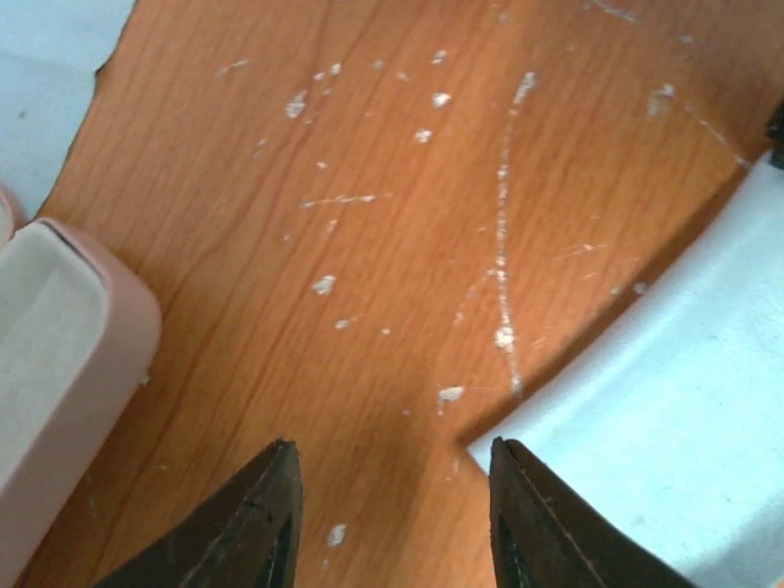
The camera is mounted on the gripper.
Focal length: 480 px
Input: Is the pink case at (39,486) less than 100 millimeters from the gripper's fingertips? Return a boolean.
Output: True
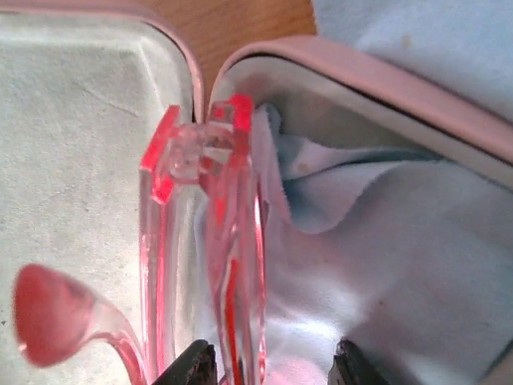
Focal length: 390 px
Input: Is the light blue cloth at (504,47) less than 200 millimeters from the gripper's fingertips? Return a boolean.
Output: True
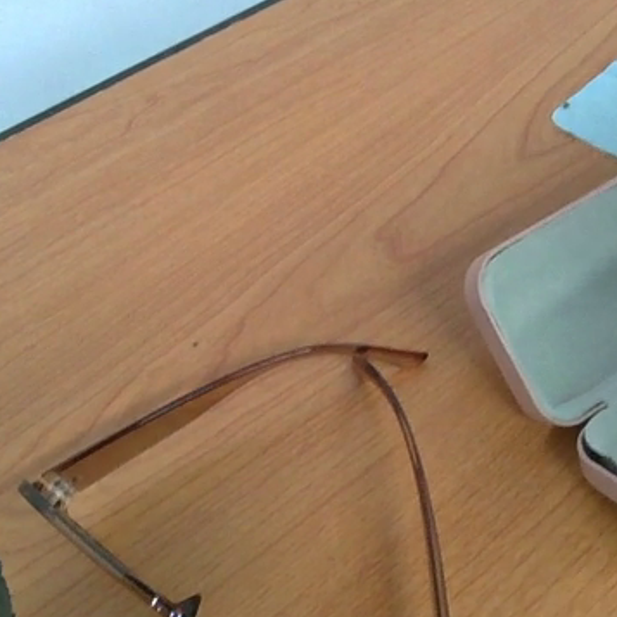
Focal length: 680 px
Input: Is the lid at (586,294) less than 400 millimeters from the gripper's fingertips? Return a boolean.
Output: True
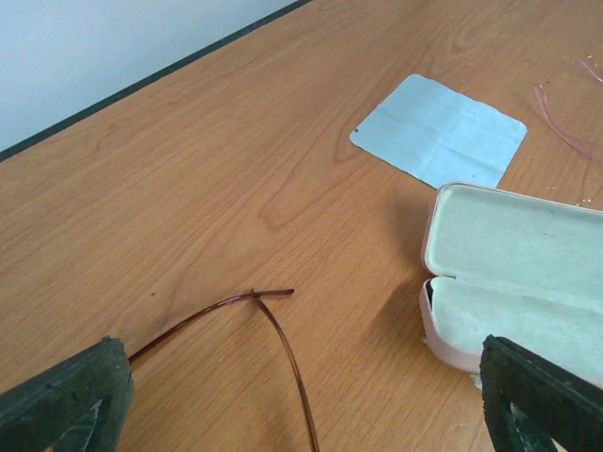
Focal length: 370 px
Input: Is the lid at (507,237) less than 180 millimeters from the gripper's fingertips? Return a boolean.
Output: False
